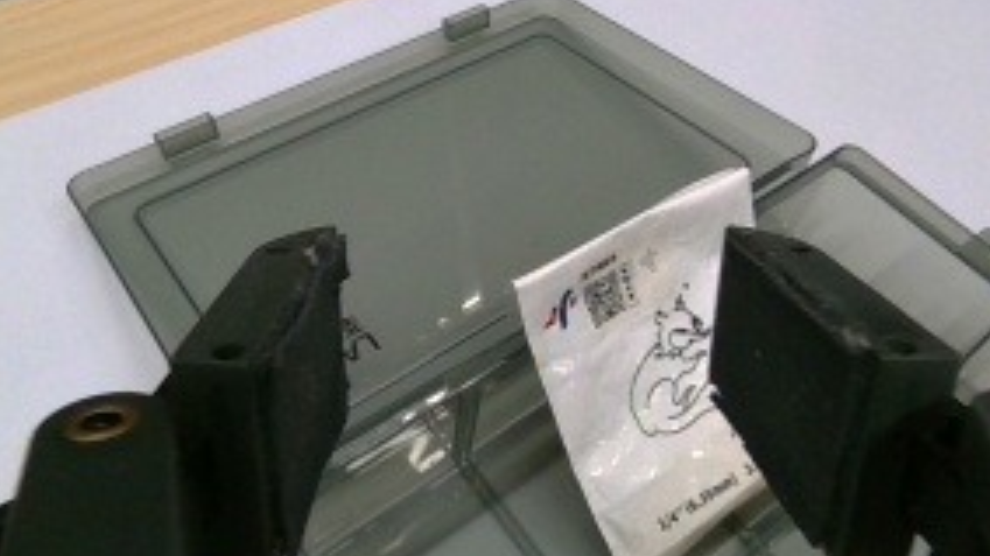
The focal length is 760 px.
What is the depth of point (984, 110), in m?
0.309
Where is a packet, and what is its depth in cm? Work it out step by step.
Location: (634, 368)
Edge pixels: (624, 221), (729, 511)
Size in the image = √((729 - 624)² + (511 - 221)²) = 308 px
Real size ≈ 7.7 cm
Depth = focal length × real size / size in the image = 760 × 7.7 / 308 = 19.0 cm
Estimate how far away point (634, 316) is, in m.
0.187
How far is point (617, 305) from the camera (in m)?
0.185
